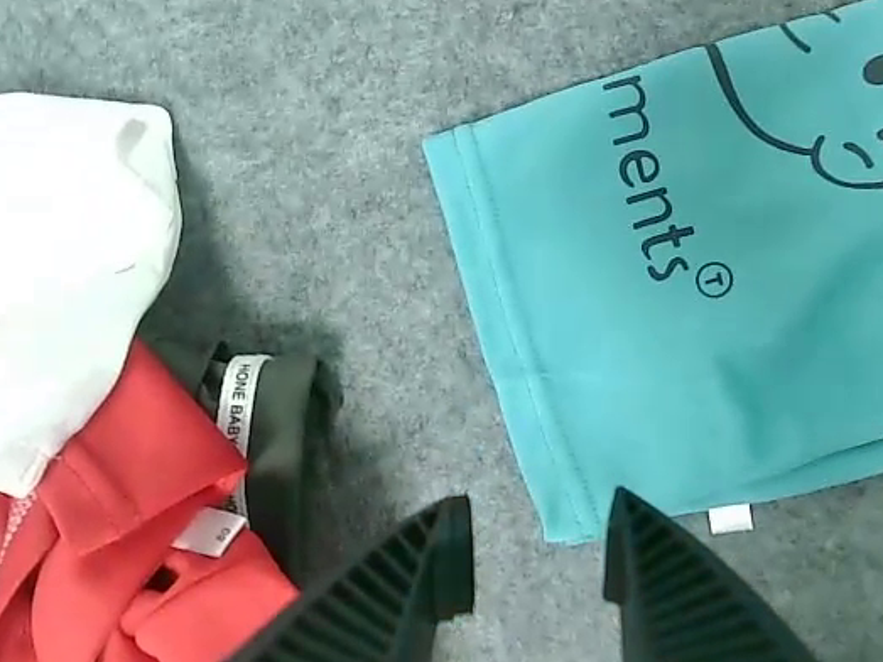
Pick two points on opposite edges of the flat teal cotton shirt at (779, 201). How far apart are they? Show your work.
True span ≈ 14.1 cm
Endpoints: (732, 36), (860, 479)
Span in pixels = √((860 − 732)² + (479 − 36)²) = 461 px
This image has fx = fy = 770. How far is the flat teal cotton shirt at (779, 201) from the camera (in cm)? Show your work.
Distance from the camera = focal length × true span / span in pixels = 770 × 14.1 / 461 = 23.6 cm
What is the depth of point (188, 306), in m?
0.242
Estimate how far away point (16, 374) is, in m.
0.184
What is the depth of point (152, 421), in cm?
19.2
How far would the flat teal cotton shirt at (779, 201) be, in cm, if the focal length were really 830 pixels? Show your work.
Distance from the camera = focal length × true span / span in pixels = 830 × 14.1 / 461 = 25.4 cm
